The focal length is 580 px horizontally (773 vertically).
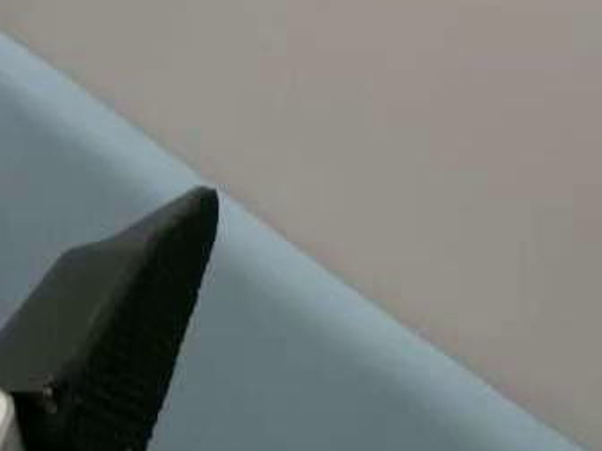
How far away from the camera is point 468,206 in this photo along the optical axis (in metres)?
0.767

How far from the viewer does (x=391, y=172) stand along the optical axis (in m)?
0.812

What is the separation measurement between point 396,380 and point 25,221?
60.2 centimetres

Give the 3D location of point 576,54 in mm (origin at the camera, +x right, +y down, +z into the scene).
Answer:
(355, -166, 697)

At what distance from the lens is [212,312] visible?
2.720 feet

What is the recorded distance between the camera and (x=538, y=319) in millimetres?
734

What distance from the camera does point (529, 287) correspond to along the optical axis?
2.418 feet

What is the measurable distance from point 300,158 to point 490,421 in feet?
1.285

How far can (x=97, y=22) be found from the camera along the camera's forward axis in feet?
3.316

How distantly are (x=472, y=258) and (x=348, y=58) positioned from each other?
0.911 ft

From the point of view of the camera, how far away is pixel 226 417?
2.700 feet

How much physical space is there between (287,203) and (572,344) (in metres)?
0.433

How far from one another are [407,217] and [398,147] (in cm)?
7.5

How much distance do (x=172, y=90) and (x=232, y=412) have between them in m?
0.393

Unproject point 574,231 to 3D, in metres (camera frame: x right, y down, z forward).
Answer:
(0.357, 0.006, 0.708)

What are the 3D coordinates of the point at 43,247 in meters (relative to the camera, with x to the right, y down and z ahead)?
(-0.380, 0.025, 0.945)

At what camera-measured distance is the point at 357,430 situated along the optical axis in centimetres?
74.5

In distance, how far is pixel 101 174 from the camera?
0.899 meters
